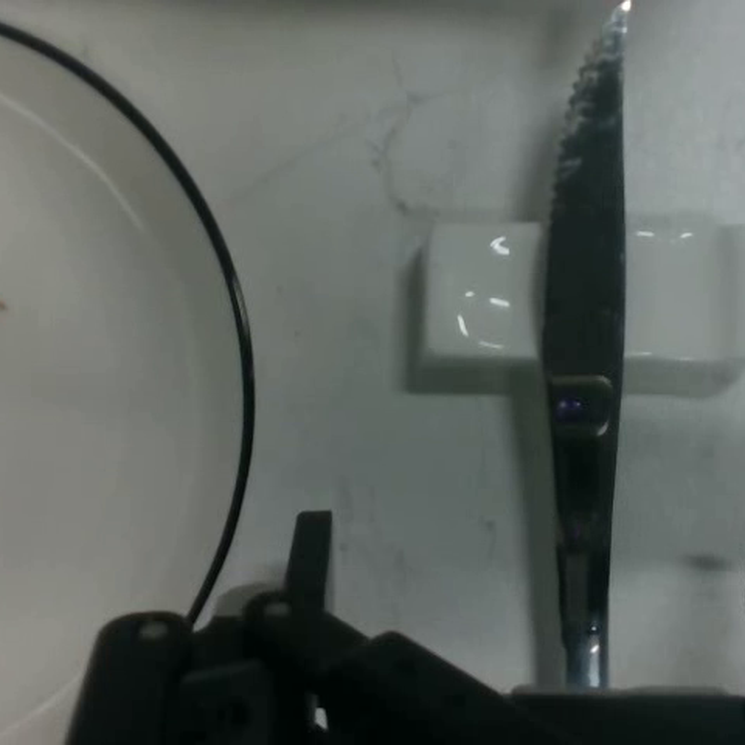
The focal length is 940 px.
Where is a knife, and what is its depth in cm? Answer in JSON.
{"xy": [587, 233], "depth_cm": 19.3}
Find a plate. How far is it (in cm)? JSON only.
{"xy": [70, 384], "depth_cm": 21.3}
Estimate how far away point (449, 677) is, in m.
0.105
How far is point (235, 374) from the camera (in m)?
0.207
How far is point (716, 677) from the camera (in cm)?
19.7
